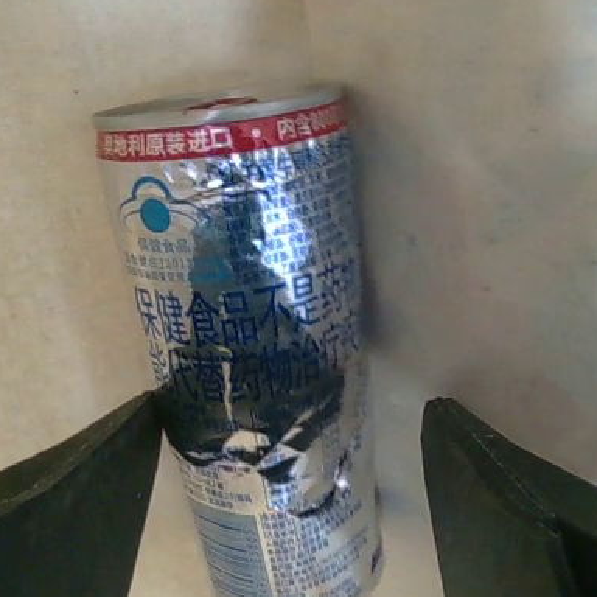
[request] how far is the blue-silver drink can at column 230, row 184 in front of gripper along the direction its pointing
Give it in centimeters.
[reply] 1.0 centimeters forward.
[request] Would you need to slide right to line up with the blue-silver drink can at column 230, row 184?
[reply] No.
